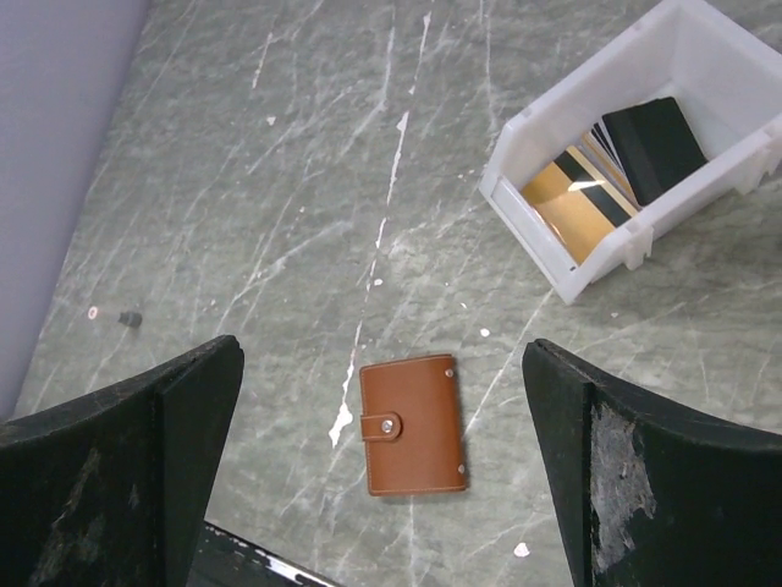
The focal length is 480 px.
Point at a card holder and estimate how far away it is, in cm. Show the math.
Location: (411, 421)
Endpoints: (404, 359), (418, 493)
Span in the image = sqrt((418 - 404)^2 + (493 - 359)^2) = 135 px
Actual span: about 10.3 cm
Depth = focal length * actual span / span in the image = 480 * 10.3 / 135 = 36.6 cm
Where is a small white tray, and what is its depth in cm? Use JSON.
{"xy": [686, 51], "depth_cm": 33.0}
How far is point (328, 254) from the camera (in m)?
0.478
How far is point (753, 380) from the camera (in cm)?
30.6
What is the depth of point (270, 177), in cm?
53.9
